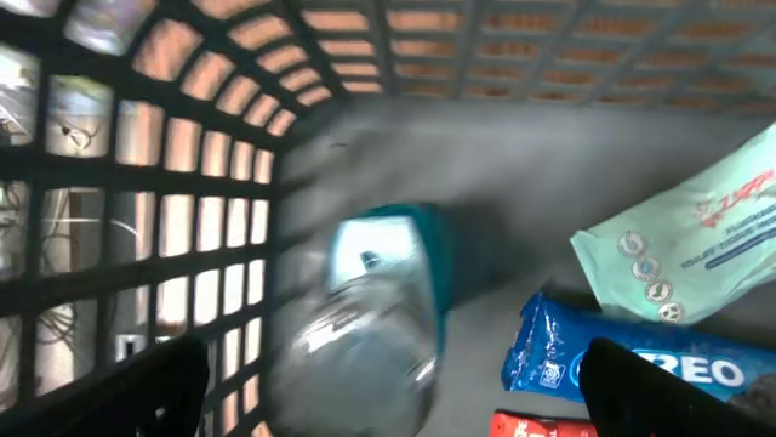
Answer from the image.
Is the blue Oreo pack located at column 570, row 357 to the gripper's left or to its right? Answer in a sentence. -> For the blue Oreo pack located at column 570, row 357, it's right.
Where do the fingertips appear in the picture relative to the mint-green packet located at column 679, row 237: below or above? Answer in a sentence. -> In the picture, the fingertips are below the mint-green packet located at column 679, row 237.
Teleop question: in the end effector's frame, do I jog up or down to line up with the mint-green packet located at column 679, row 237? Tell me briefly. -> It's down.
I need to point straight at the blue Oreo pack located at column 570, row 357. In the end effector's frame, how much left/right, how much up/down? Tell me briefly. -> The gripper should go 0.099 m right and 0.090 m down.
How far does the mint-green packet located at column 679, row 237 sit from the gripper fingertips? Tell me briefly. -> My estimate: 0.201 m.
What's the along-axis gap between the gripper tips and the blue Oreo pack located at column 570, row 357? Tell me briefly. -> Roughly 0.088 m.
